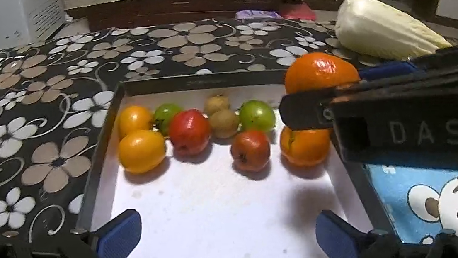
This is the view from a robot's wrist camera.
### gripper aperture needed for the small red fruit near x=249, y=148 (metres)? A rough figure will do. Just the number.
0.03

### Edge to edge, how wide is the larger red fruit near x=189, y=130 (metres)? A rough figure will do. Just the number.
0.03

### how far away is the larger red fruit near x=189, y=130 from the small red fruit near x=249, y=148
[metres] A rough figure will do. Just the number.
0.05

